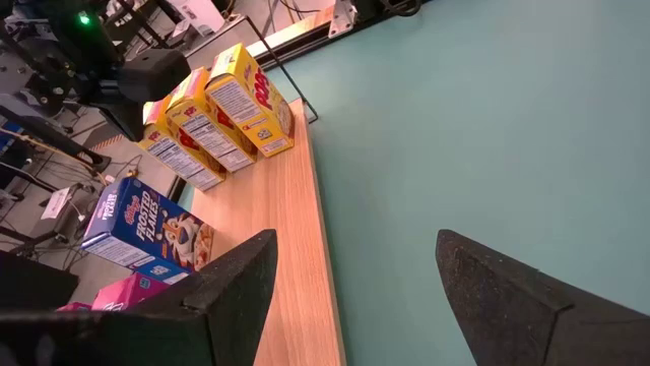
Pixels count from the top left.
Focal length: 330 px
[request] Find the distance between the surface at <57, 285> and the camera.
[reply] 216.2 cm.
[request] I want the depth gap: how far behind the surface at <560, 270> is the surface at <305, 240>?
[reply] 8.4 cm.
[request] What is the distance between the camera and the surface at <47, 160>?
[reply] 335.2 cm.
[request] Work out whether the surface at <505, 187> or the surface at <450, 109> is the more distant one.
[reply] The surface at <450, 109>.
